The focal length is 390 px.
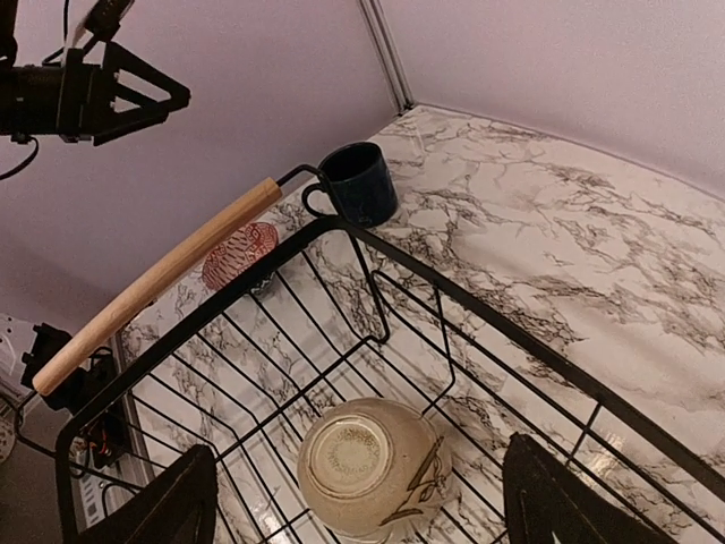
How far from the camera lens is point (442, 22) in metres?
0.556

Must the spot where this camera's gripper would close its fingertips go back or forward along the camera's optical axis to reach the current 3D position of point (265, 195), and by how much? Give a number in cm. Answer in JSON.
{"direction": "forward", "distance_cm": 17.9}

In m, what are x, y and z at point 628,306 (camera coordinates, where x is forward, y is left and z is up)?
(0.308, -0.262, -0.035)

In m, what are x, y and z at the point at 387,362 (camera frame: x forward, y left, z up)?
(0.347, -0.031, -0.084)

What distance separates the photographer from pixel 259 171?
693mm

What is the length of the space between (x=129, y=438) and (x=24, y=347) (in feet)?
0.580

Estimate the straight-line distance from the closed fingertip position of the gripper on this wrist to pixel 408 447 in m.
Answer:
0.154

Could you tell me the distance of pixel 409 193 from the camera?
21.27 inches

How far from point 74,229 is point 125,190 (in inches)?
4.37

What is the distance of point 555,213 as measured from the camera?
0.418m

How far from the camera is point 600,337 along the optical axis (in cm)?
30.2

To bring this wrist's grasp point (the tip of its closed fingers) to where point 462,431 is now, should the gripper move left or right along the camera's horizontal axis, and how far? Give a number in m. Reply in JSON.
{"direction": "right", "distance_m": 0.085}

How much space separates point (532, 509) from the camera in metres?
0.075

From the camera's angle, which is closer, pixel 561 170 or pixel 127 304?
pixel 127 304

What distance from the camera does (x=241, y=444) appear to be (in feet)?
1.181

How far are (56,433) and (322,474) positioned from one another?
0.539 meters

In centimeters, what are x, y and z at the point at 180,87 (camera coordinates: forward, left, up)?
(25.5, 13.2, 13.8)

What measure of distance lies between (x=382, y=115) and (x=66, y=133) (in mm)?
680

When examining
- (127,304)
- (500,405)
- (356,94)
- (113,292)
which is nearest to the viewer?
(127,304)

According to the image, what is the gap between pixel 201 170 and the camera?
62.7 centimetres

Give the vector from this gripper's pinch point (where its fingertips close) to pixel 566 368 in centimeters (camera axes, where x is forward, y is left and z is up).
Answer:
(6.5, -9.8, 0.6)

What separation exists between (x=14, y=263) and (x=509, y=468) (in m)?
0.729

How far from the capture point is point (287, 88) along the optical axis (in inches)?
25.59

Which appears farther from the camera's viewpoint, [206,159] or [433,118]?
[433,118]

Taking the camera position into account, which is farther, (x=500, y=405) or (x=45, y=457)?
(x=45, y=457)

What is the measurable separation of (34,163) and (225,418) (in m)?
0.488

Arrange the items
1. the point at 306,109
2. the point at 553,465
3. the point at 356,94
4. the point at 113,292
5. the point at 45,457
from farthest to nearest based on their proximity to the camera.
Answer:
the point at 356,94 > the point at 306,109 > the point at 113,292 > the point at 45,457 > the point at 553,465
